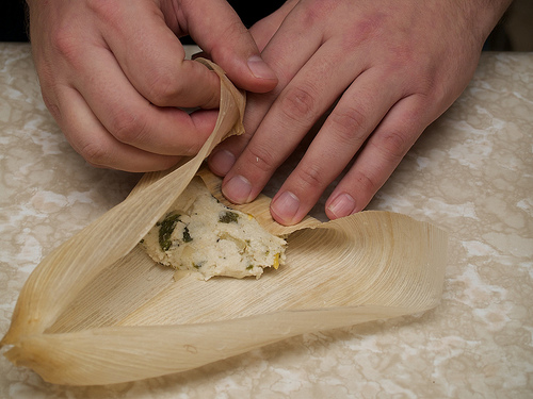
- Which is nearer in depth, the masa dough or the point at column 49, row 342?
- the point at column 49, row 342
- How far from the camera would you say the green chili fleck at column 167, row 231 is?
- 47.3cm
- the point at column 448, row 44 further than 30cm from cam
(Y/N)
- Y
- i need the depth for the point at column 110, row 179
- 51.8cm
